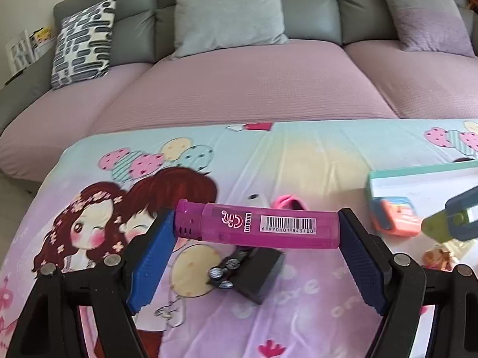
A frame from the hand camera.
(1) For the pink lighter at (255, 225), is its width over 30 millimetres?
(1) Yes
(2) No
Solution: 2
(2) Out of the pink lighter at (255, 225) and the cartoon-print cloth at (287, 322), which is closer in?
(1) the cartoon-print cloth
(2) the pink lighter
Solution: 2
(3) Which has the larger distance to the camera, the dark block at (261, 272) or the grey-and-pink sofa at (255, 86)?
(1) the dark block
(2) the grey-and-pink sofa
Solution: 2
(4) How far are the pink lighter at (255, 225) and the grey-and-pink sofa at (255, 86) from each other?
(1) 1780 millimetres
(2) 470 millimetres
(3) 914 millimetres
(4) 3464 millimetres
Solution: 2
